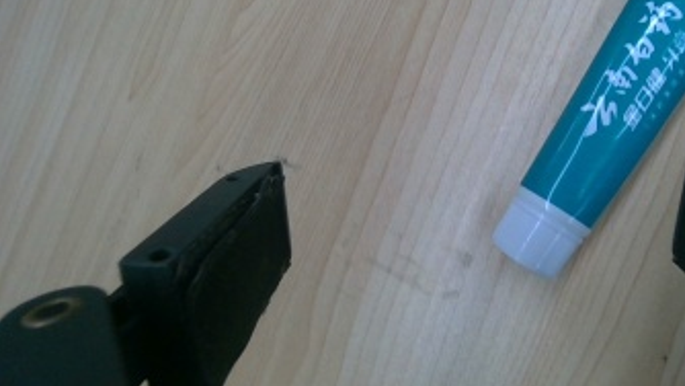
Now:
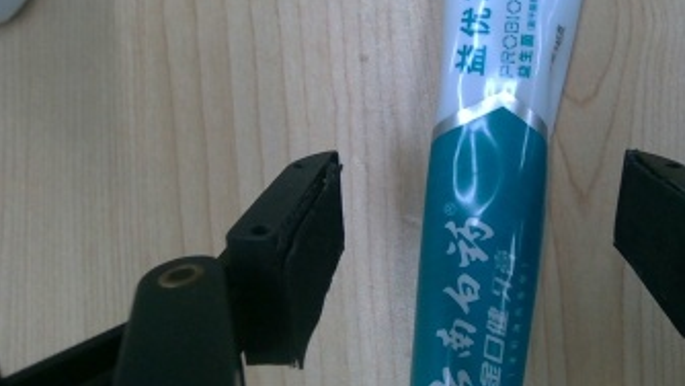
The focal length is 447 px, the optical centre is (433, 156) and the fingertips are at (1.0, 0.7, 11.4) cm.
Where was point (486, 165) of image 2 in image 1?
out of view
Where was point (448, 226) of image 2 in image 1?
[647, 5]
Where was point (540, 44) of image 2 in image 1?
out of view
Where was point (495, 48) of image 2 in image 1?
out of view
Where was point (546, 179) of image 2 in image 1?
out of view
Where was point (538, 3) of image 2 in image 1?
out of view
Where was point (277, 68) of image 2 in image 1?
out of view
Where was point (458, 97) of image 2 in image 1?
out of view
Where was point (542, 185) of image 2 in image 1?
out of view
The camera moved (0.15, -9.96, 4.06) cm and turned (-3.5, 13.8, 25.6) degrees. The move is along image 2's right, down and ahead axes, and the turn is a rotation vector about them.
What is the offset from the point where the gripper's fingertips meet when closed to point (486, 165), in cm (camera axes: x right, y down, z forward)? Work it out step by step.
In image 1: out of view, so can't triangulate
Depth by eye ≈ 11.7 cm
Right of the camera = (x - centre x) * depth / focal length = (486 - 433) * 11.7 / 447 = 1.4 cm
Down from the camera = (y - centre y) * depth / focal length = (165 - 156) * 11.7 / 447 = 0.2 cm
From the fingertips = (right, down, depth) - fingertips = (1.4, 0.2, 11.7) - (1.0, 0.7, 11.4) = (0.4, -0.5, 0.3) cm
Would closing now pinch that exact spot? yes
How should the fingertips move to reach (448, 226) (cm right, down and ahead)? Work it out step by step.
In image 1: (647, 5)
Lens distortion: small
Without the rotation = (647, 5) rotated by (3.5, -13.8, -25.6) degrees = (447, -68)
Disparity in y = -68 - 226 = -294 px
Pixels from centre = -68 - 156 = -224 px
Depth = (focal length * move down - pixels from centre * move ahead) / disparity = (447 * (-9.96) - (-224) * 4.06) / (-294) = (-4452.12 - (-909.44)) / (-294) = -3542.68 / (-294) = 12.0 cm
Right of the camera = (x - centre x) * depth / focal length = (448 - 433) * 12.0 / 447 = 0.4 cm
Down from the camera = (y - centre y) * depth / focal length = (226 - 156) * 12.0 / 447 = 1.9 cm
From the fingertips = (right, down, depth) - fingertips = (0.4, 1.9, 12.0) - (1.0, 0.7, 11.4) = (-0.6, 1.2, 0.6) cm
Would closing now pinch that exact spot? maybe
